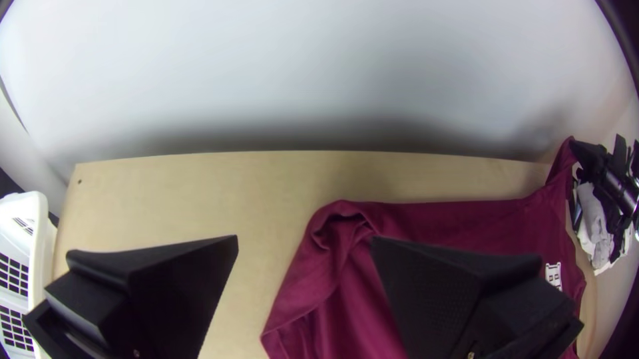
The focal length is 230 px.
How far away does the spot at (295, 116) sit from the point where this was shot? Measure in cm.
About 32.4 centimeters

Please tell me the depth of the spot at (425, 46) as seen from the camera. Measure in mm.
About 224 millimeters

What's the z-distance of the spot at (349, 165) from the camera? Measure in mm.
About 226 millimeters

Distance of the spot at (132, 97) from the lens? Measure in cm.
About 24.6 centimeters

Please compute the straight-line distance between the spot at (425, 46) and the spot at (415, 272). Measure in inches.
About 11.2 inches

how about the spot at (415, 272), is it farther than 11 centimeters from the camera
No

